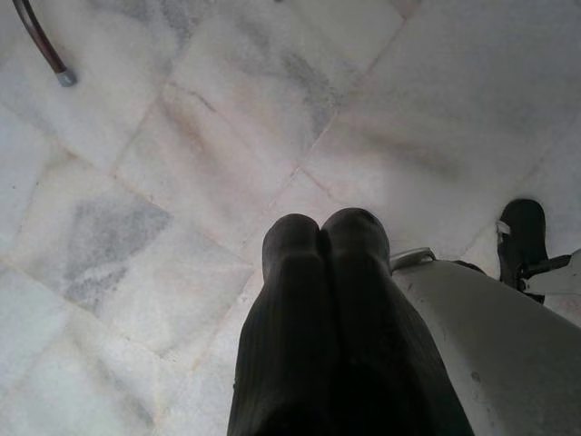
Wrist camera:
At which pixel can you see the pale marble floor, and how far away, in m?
(182, 183), 0.651 m
